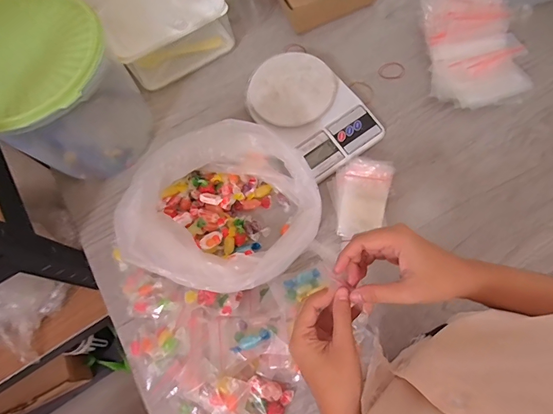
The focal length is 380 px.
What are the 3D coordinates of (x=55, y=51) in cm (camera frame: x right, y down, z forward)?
(-26.4, -18.7, 48.3)

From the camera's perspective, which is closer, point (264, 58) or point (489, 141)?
point (489, 141)

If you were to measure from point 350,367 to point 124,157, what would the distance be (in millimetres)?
489

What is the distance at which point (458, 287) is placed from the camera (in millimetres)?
314

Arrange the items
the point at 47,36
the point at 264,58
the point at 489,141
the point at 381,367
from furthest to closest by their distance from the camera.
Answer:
the point at 264,58, the point at 489,141, the point at 47,36, the point at 381,367

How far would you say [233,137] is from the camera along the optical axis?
473 mm

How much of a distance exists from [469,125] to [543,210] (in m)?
0.161

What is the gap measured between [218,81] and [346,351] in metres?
0.518

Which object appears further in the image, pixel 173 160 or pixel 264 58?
pixel 264 58

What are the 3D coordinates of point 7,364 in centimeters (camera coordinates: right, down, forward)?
(-55.1, 32.6, 83.8)

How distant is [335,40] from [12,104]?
468mm

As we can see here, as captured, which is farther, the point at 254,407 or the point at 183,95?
the point at 183,95

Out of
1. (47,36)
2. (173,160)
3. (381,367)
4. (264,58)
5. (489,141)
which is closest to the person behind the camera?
(381,367)

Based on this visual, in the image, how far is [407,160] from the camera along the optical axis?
21.92 inches

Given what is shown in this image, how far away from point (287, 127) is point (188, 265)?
0.255m

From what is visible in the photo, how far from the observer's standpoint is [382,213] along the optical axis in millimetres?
512

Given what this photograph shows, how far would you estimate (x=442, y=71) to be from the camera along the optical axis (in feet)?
1.868

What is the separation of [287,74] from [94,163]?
334 millimetres

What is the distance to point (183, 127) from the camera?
2.124 feet

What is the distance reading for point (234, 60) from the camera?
0.678 m

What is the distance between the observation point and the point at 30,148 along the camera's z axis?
1.975 ft

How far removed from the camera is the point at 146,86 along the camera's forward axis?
67.6 centimetres

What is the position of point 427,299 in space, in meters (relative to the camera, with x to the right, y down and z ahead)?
(0.131, 0.080, 0.318)
